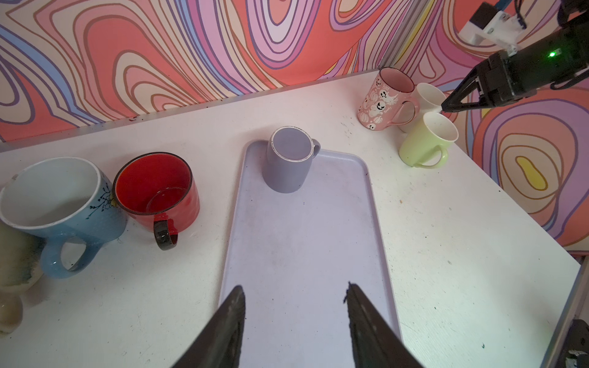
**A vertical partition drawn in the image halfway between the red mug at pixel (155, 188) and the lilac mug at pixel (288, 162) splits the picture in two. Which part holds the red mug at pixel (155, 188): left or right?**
left

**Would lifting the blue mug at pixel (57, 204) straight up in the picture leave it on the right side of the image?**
no

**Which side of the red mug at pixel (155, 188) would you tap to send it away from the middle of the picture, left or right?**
right

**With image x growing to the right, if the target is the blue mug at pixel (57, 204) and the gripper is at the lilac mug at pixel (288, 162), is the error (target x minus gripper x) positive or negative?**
negative

